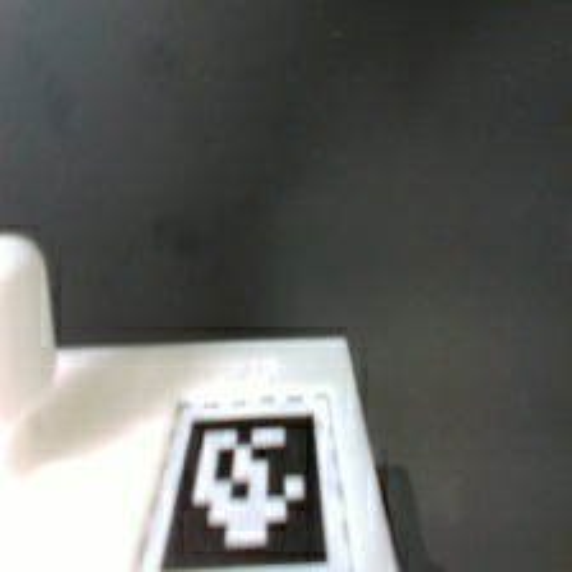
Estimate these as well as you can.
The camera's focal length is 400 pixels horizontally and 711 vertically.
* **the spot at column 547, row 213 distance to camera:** 12.7 cm
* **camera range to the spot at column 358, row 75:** 11.8 cm
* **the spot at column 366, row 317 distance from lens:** 13.2 cm
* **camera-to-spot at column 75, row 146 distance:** 11.8 cm
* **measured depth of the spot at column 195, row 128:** 11.9 cm
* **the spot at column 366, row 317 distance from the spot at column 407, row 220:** 2.2 cm
